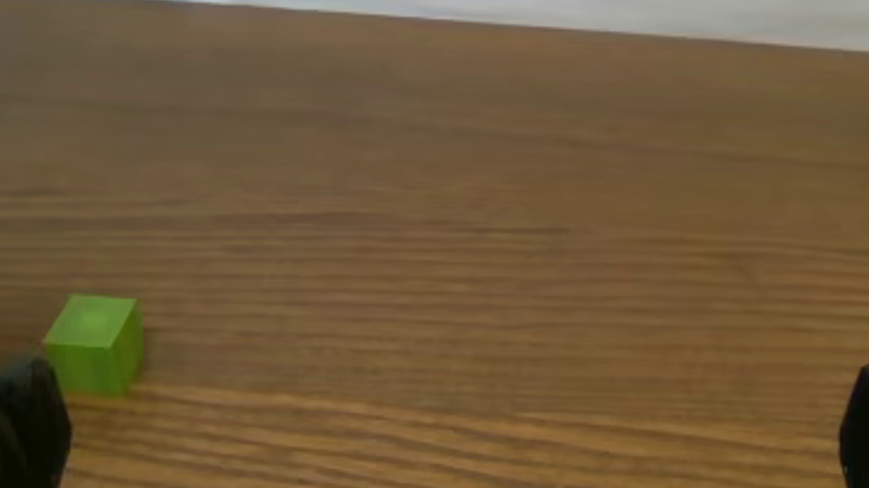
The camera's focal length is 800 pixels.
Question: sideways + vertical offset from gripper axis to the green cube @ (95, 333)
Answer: Left: 14.0 cm, down: 12.9 cm.

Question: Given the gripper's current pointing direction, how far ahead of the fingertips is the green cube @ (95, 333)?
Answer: 16.1 cm.

